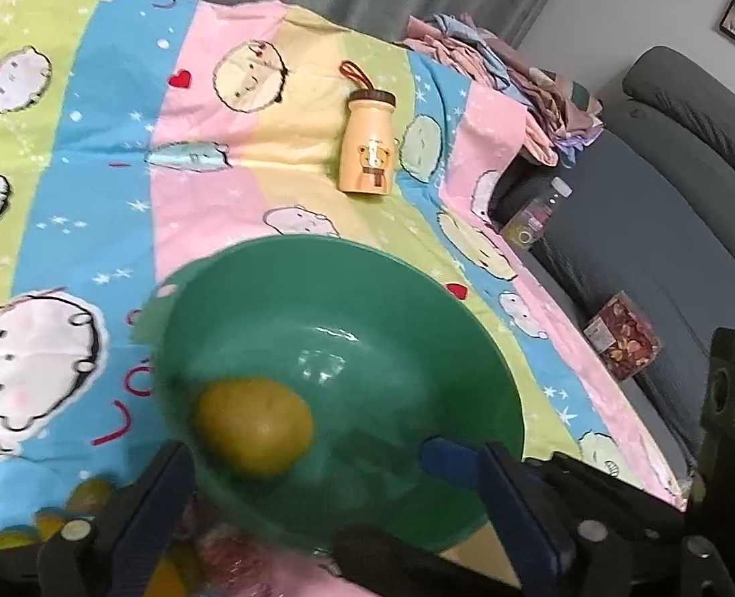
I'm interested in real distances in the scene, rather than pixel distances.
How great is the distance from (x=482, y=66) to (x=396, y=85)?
226 mm

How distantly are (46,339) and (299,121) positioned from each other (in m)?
0.399

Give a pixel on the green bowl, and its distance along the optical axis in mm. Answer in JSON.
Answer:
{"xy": [473, 368], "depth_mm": 272}

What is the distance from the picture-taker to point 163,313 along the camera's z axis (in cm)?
18.2

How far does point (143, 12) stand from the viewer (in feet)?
1.115

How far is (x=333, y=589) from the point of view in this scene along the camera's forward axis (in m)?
0.181

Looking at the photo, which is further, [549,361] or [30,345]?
[549,361]

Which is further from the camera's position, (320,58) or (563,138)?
(563,138)

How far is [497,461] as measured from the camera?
9.9cm

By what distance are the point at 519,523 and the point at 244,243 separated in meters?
0.211

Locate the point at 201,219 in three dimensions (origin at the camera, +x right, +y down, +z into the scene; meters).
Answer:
(-0.150, -0.074, 0.351)

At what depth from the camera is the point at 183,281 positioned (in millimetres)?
202

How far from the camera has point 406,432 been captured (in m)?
0.282

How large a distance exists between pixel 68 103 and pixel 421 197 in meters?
0.529

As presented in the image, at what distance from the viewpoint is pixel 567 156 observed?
27.87 inches

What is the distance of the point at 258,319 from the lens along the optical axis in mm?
275

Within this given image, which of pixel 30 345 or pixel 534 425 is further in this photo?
pixel 534 425

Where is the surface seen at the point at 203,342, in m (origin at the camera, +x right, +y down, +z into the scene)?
(-0.098, 0.025, 0.232)

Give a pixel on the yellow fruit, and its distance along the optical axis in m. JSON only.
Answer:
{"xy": [254, 428], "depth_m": 0.182}
